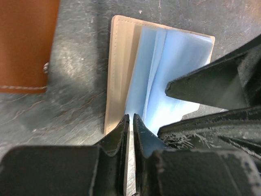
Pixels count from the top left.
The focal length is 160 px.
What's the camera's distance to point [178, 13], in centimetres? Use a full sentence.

Measured from the camera, point [178, 13] is 15.9 centimetres away.

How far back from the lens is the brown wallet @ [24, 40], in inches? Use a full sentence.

Looking through the camera, the brown wallet @ [24, 40] is about 3.2 inches away.

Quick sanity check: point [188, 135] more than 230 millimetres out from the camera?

no

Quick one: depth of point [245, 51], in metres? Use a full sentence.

Point [245, 51] appears at a camera distance of 0.109 metres.

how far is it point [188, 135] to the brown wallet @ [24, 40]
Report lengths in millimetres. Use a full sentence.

The segment joining point [188, 135] and the brown wallet @ [24, 40] has a length of 101 millimetres.

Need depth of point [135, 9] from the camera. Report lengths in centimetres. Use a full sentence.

From the viewpoint of this photo, point [135, 9] is 12.9 centimetres away.

